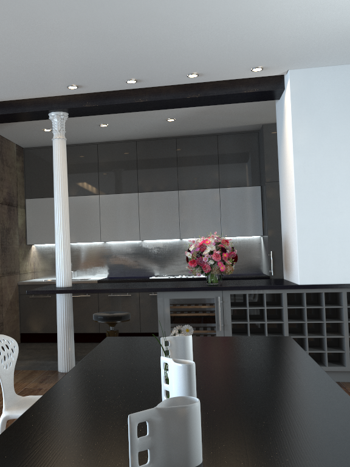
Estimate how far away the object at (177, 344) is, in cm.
246.9
